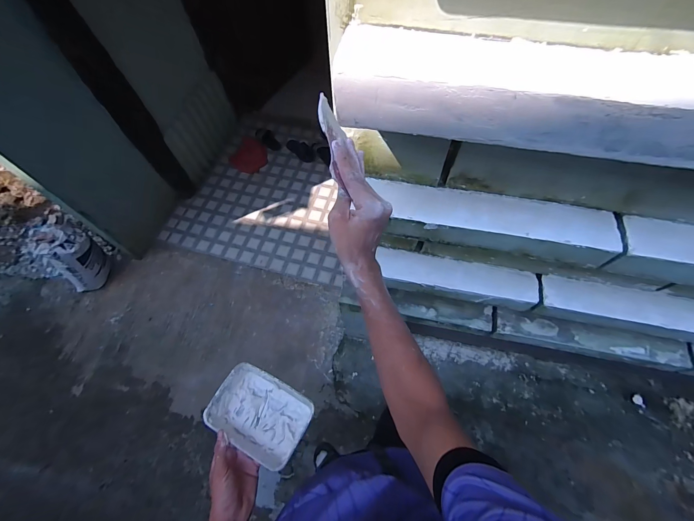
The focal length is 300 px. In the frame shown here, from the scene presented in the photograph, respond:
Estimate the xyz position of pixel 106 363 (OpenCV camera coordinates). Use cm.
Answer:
(-122.6, 52.8, 155.5)

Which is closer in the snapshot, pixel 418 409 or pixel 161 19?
pixel 418 409

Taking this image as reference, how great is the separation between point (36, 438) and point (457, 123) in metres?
2.027

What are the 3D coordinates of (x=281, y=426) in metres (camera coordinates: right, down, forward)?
(-0.113, 0.287, 0.529)

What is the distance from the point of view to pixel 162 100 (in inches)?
68.31

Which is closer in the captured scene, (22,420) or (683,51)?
(683,51)

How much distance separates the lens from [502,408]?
140.2 cm

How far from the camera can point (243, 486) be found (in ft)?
1.582

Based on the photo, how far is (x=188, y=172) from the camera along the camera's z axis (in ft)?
6.584

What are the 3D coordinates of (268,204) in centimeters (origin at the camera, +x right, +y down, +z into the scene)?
(-53.2, -37.8, 206.2)

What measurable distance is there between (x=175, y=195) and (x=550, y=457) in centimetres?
246.6

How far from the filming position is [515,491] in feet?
0.895

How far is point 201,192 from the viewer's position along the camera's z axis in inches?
81.76

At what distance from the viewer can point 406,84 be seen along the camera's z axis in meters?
0.359

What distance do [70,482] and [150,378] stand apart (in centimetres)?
44.9

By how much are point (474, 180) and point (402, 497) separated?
1.798 feet

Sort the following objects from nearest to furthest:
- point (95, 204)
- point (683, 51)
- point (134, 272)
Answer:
point (683, 51)
point (95, 204)
point (134, 272)

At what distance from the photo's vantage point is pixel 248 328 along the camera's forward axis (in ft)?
5.473

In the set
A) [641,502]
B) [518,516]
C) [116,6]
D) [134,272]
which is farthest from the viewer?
[134,272]

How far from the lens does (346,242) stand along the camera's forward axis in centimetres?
37.5

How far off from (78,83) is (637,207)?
204.0cm

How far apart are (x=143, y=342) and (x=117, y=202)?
0.788 metres

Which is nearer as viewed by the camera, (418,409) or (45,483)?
(418,409)
